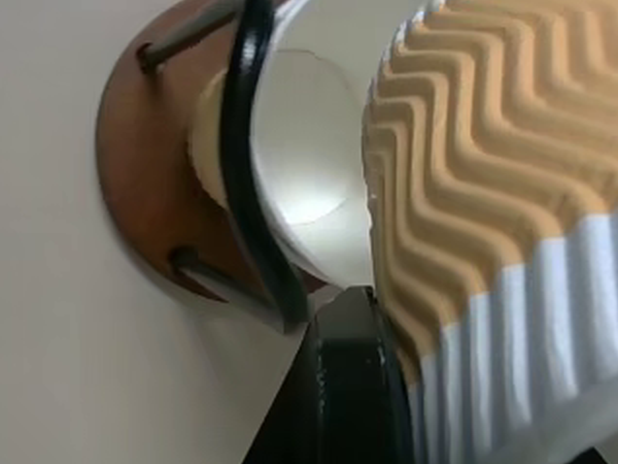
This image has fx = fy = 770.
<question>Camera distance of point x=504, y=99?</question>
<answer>3.1 in</answer>
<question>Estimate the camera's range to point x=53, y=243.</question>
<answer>9.5 in</answer>
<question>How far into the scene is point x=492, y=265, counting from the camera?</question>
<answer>2.5 in</answer>
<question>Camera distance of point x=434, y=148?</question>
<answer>3.1 in</answer>
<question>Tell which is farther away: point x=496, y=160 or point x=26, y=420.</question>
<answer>point x=26, y=420</answer>
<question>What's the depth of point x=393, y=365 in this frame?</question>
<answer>2.7 in</answer>
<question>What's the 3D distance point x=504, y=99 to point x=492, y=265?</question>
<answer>0.9 in</answer>
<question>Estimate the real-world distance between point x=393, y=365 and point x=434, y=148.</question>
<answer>0.9 in</answer>
